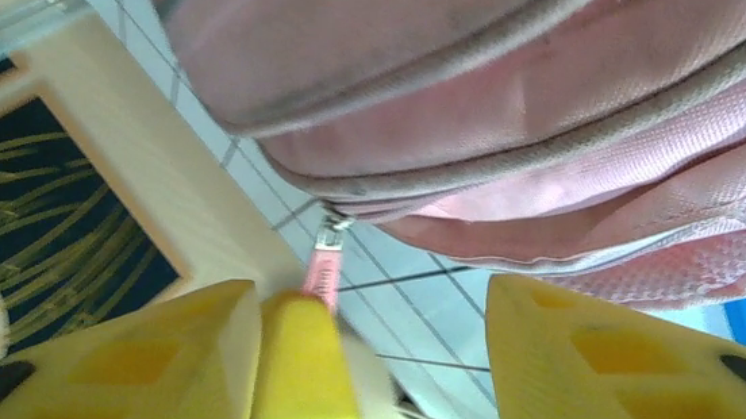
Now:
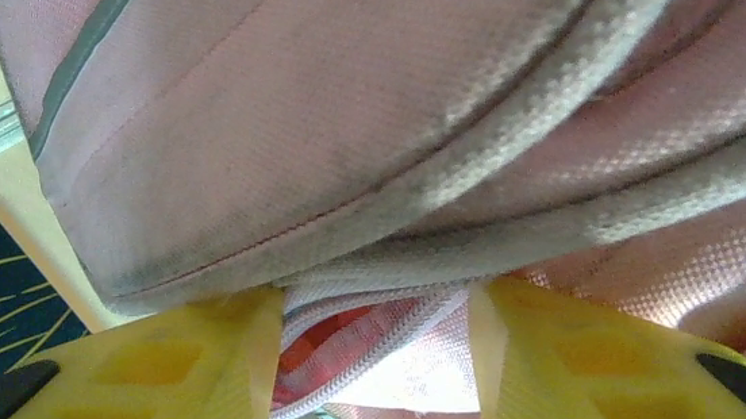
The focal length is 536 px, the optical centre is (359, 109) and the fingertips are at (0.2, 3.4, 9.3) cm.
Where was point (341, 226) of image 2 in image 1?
[452, 59]
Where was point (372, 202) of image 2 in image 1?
[473, 43]
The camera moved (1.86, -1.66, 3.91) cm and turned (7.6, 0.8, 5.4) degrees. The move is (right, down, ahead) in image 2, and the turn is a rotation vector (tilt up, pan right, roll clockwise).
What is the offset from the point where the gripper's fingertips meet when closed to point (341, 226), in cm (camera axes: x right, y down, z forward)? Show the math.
In image 1: (452, 59)
Lens distortion: small
Corrected for the turn = (452, 59) rotated by (-7.6, -0.8, -5.4) degrees = (442, 122)
Disparity in y = 122 - 226 = -104 px
Pixels from centre = 122 - 109 = 13 px
Depth = (focal length · move down - pixels from centre · move ahead) / disparity = (536 · (-1.66) - 13 · 3.91) / (-104) = (-889.76 - 50.83) / (-104) = -940.59 / (-104) = 9.0 cm
Right of the camera = (x - centre x) · depth / focal length = (341 - 359) · 9.0 / 536 = -0.3 cm
Down from the camera = (y - centre y) · depth / focal length = (226 - 109) · 9.0 / 536 = 2.0 cm
Offset = (right, down, depth) - fingertips = (-0.3, 2.0, 9.0) - (0.2, 3.4, 9.3) = (-0.5, -1.4, -0.3) cm
Would the fingertips close on that exact spot? maybe
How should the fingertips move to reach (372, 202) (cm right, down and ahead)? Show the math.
In image 1: (473, 43)
Lens distortion: small
Corrected for the turn = (473, 43) rotated by (-7.6, -0.8, -5.4) degrees = (461, 104)
Disparity in y = 104 - 202 = -98 px
Pixels from centre = 104 - 109 = -5 px
Depth = (focal length · move down - pixels from centre · move ahead) / disparity = (536 · (-1.66) - (-5) · 3.91) / (-98) = (-889.76 - (-19.55)) / (-98) = -870.21 / (-98) = 8.9 cm
Right of the camera = (x - centre x) · depth / focal length = (372 - 359) · 8.9 / 536 = 0.2 cm
Down from the camera = (y - centre y) · depth / focal length = (202 - 109) · 8.9 / 536 = 1.5 cm
Offset = (right, down, depth) - fingertips = (0.2, 1.5, 8.9) - (0.2, 3.4, 9.3) = (0.0, -1.9, -0.4) cm
Would the fingertips close on that exact spot? no
